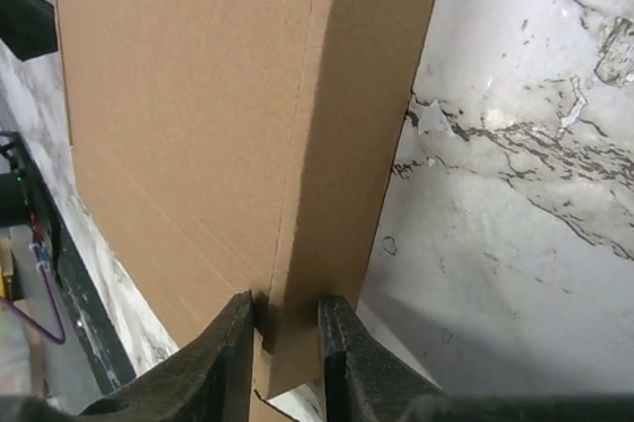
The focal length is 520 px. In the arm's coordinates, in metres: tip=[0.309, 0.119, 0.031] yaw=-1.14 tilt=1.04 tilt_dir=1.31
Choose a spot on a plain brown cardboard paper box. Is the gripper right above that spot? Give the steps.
Plain brown cardboard paper box: at (241, 55)
Spot straight below the gripper: (289, 302)
Error right in the image ≈ -0.007 m
Error up in the image ≈ 0.067 m
Image right, in the arm's axes = (cos(yaw), sin(yaw)) = (cos(-1.14), sin(-1.14)) = (0.418, -0.909)
Image up, in the arm's axes = (-sin(yaw), cos(yaw)) = (0.909, 0.418)
Move = error right · image right + error up · image up = -0.007 · (0.418, -0.909) + 0.067 · (0.909, 0.418) = (0.058, 0.034) m
New position = tip + move = (0.309, 0.119) + (0.058, 0.034) = (0.367, 0.153) m
Length of the move = √(0.058² + 0.034²) = 0.067 m
Lined up (within 0.02 m)? 0.067 ≥ 0.02, so no
